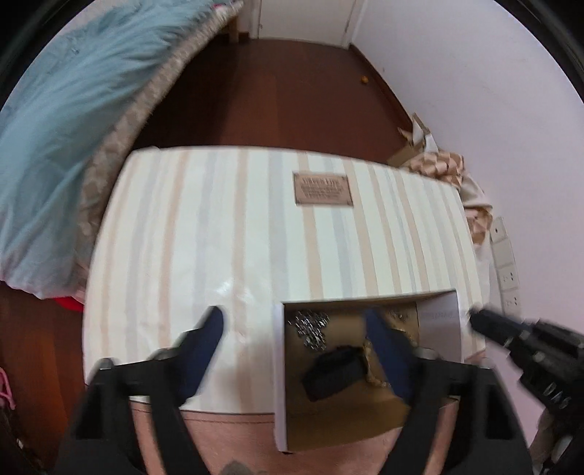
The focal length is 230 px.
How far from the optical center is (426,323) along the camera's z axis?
21.5cm

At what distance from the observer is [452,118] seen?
689mm

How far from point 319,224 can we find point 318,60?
5.692 ft

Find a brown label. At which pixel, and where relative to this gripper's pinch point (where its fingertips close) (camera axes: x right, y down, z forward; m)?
(323, 190), offset (0.038, -0.107, 0.143)

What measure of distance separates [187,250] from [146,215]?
76 mm

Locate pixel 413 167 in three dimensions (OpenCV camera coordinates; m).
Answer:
(0.401, -0.267, 0.638)

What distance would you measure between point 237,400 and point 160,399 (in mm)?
170

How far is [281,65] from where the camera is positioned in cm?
114.6

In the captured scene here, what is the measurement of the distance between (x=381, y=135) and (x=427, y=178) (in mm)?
872

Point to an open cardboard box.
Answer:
(288, 365)

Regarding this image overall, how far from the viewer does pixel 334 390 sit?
0.149 meters

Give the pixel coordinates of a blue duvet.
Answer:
(73, 121)

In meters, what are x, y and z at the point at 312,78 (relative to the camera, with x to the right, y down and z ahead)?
(0.117, -1.069, 1.119)

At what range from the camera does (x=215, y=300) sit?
21.2 centimetres

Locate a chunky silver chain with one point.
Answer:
(308, 329)

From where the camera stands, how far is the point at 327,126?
0.957 m

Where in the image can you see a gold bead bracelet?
[367,355]

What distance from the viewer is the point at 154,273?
21.0cm

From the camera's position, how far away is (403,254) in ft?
0.856

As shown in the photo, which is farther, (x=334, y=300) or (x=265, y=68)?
(x=265, y=68)

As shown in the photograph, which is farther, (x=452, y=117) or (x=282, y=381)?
(x=452, y=117)
